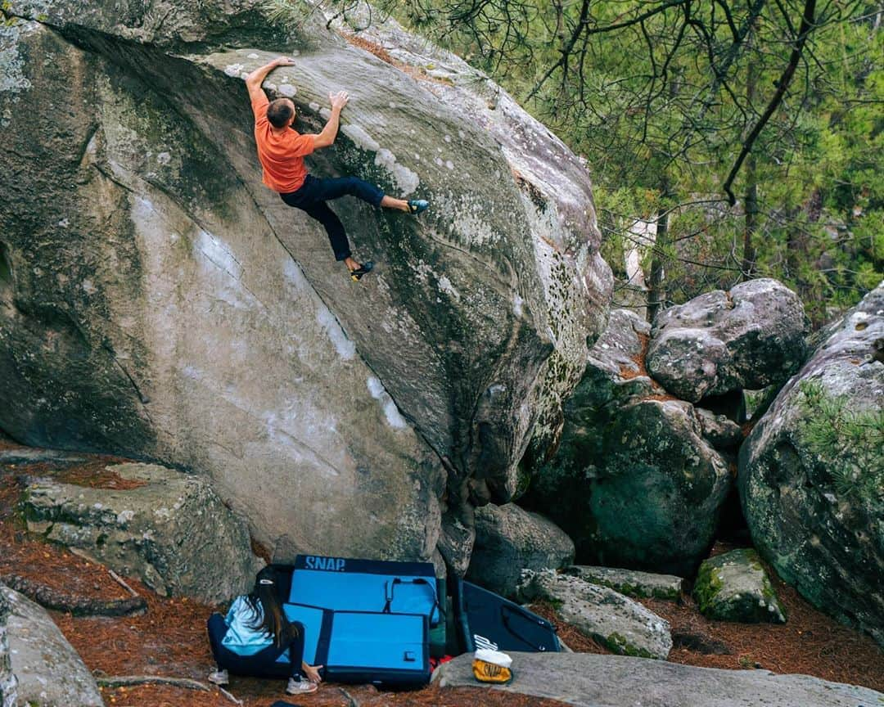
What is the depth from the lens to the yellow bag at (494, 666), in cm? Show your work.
Edge pixels: (471, 666), (511, 666)
Real span across the view ≈ 30.3 cm
Apparent span = 511 − 471 = 40 px
Focal length ≈ 910 px
Depth = focal length × real span ÷ apparent span = 910 × 30.3 ÷ 40 = 689.3 cm
